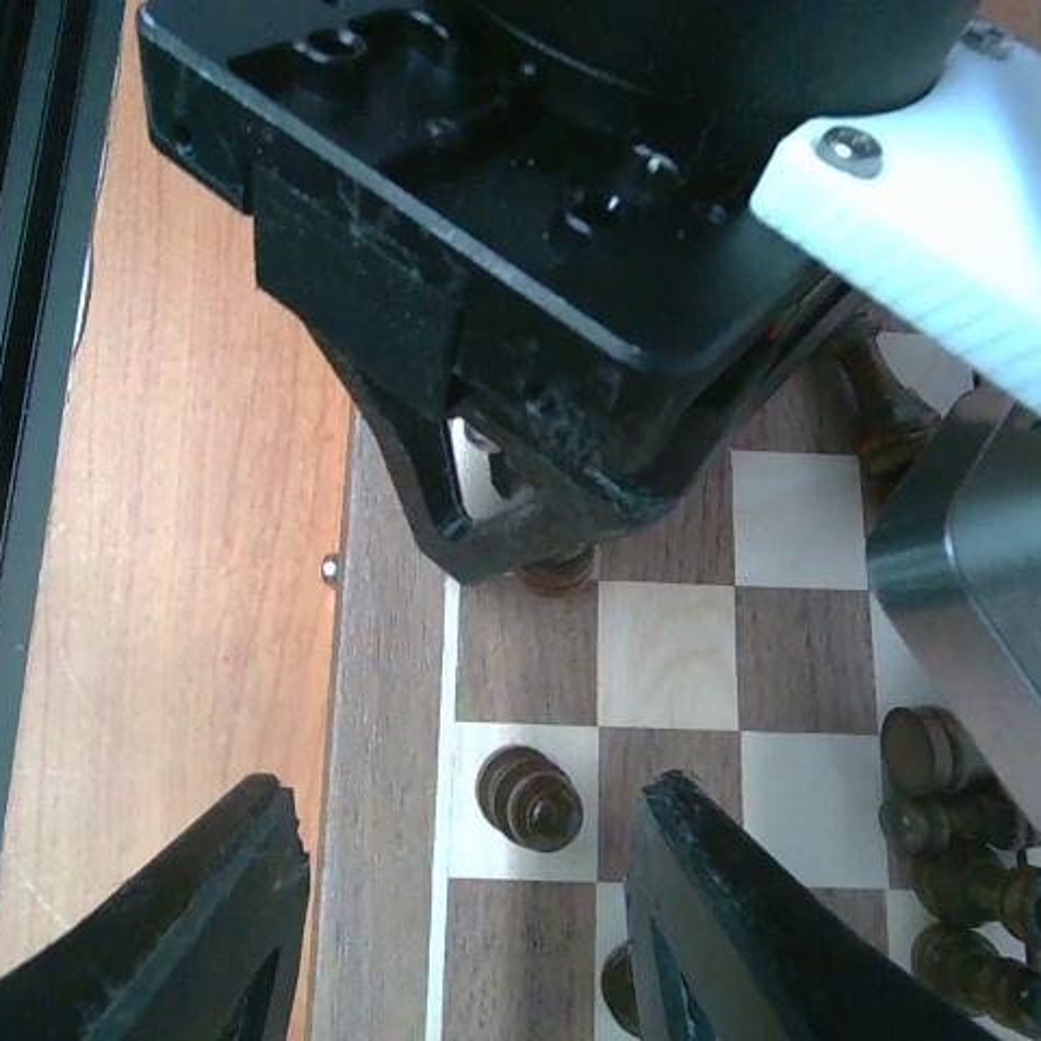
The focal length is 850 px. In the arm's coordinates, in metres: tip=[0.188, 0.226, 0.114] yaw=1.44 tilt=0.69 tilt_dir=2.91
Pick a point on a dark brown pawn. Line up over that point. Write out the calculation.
Dark brown pawn: pixel (530, 801)
Going straight down, the gripper lands at: (434, 778)
Offset right in the image ≈ 0.013 m
Offset up in the image ≈ -0.001 m
Image right, in the arm's axes = (cos(yaw), sin(yaw)) = (cos(1.44), sin(1.44)) = (0.130, 0.991)
Image up, in the arm's axes = (-sin(yaw), cos(yaw)) = (-0.991, 0.130)
Move = offset right * image right + offset up * image up = 0.013 * (0.130, 0.991) + (-0.001) * (-0.991, 0.130) = (0.003, 0.013) m
Target = tip + move = (0.188, 0.226) + (0.003, 0.013) = (0.191, 0.239) m
Length of the move = sqrt(0.003^2 + 0.013^2) = 0.013 m
Lined up already (within 0.02 m)? 0.013 < 0.02, so yes
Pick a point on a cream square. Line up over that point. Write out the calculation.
Cream square: pixel (664, 660)
Going straight down, the gripper lands at: (434, 778)
Offset right in the image ≈ 0.048 m
Offset up in the image ≈ 0.024 m
Image right, in the arm's axes = (cos(yaw), sin(yaw)) = (cos(1.44), sin(1.44)) = (0.130, 0.991)
Image up, in the arm's axes = (-sin(yaw), cos(yaw)) = (-0.991, 0.130)
Move = offset right * image right + offset up * image up = 0.048 * (0.130, 0.991) + 0.024 * (-0.991, 0.130) = (-0.018, 0.051) m
Target = tip + move = (0.188, 0.226) + (-0.018, 0.051) = (0.170, 0.277) m
Length of the move = sqrt((-0.018)^2 + 0.051^2) = 0.054 m
Lined up already (within 0.02 m)? 0.054 >= 0.02, so no
